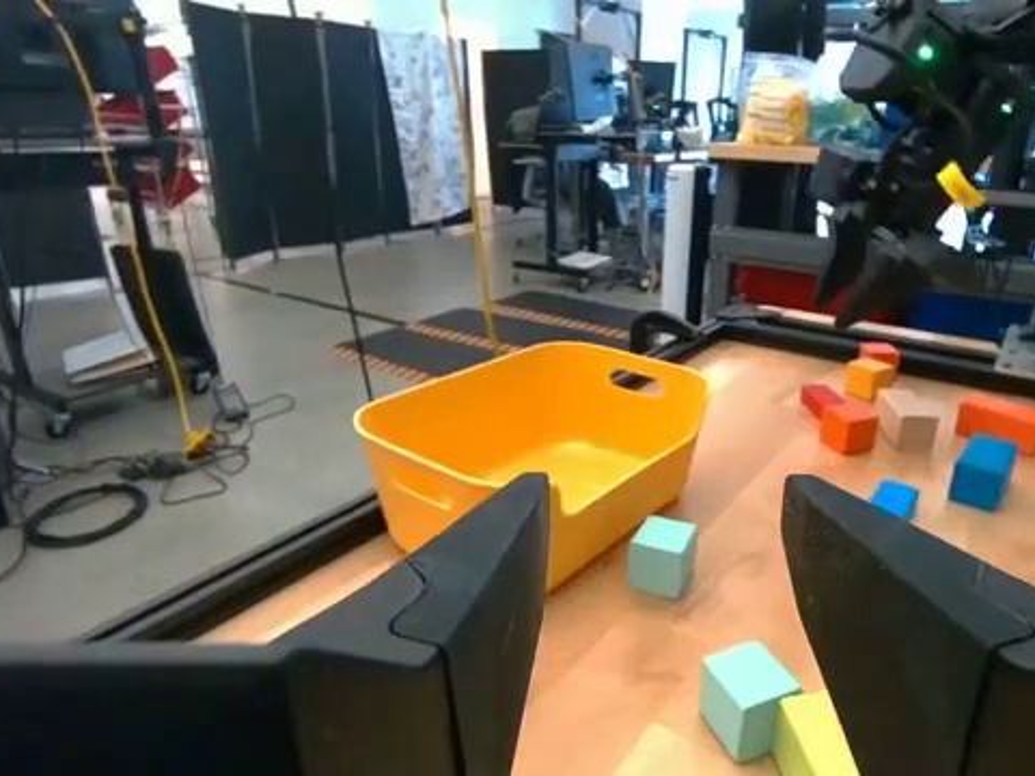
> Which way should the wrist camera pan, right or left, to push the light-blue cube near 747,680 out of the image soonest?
left
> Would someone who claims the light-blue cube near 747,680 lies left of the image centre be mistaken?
yes
